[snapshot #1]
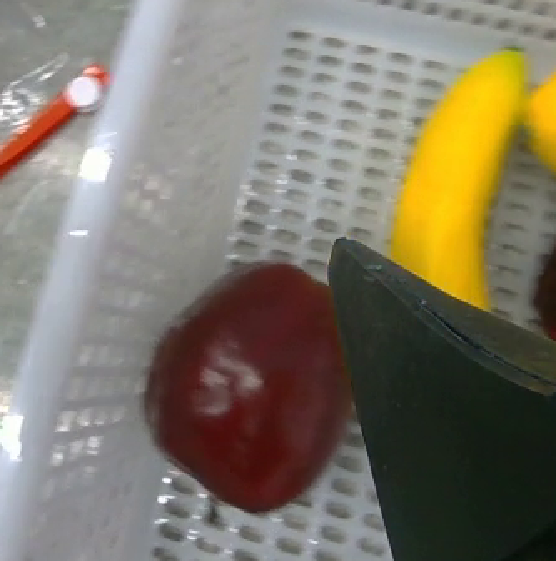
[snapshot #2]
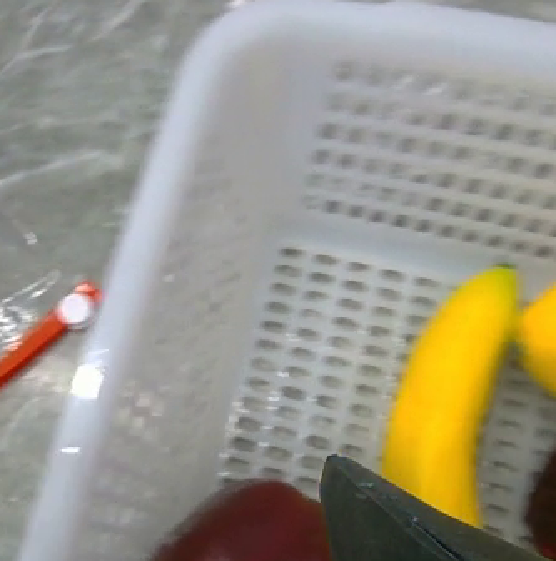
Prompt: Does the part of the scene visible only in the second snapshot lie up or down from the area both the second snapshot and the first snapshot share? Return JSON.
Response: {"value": "up"}

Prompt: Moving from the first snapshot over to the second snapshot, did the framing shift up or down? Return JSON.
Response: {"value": "up"}

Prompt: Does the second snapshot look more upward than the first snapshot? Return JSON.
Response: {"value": "yes"}

